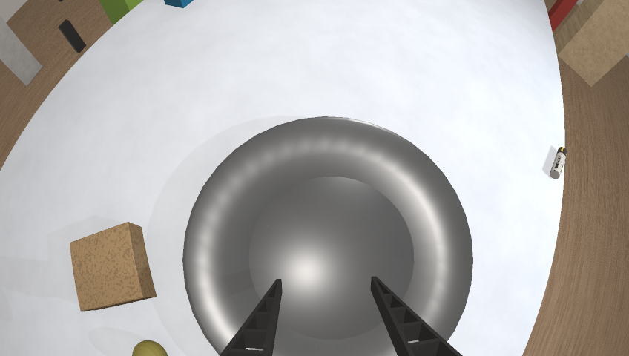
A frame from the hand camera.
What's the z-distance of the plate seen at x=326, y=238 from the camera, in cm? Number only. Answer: 21.0
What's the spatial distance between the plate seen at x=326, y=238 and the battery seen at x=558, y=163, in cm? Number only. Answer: 29.7
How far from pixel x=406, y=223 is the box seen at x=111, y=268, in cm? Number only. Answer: 24.5
